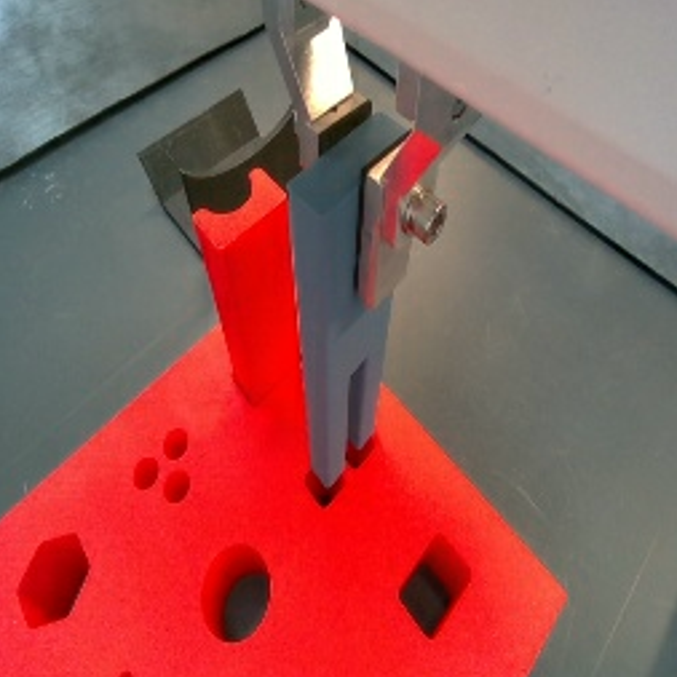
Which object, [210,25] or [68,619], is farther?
[210,25]

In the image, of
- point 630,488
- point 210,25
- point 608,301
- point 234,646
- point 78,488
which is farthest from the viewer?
point 210,25

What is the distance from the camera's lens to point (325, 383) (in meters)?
0.173

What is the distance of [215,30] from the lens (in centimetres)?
52.4

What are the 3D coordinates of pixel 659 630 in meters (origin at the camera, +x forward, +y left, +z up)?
(0.248, -0.189, -0.129)

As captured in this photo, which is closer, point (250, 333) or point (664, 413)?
point (250, 333)

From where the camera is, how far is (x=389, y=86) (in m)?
0.502

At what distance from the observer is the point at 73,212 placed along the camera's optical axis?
407 millimetres

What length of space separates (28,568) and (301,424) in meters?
0.155

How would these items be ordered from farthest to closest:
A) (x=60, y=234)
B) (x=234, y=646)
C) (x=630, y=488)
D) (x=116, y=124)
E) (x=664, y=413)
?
(x=116, y=124) → (x=60, y=234) → (x=664, y=413) → (x=630, y=488) → (x=234, y=646)

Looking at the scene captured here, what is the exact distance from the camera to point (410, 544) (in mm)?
221

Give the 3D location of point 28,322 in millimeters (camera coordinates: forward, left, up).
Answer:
(347, 264, 10)

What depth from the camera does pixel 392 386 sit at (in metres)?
0.321

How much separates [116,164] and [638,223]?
1.676 feet

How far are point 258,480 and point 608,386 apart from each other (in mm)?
268

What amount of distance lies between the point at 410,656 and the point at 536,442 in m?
0.160

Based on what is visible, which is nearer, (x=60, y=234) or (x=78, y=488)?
(x=78, y=488)

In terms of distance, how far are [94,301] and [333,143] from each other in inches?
12.22

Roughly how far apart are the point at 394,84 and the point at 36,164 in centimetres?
40.7

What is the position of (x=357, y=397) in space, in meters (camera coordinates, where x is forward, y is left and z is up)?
(0.211, -0.009, -0.022)

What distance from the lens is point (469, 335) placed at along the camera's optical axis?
343mm

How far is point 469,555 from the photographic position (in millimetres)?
218

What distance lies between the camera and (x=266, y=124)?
1.543 ft
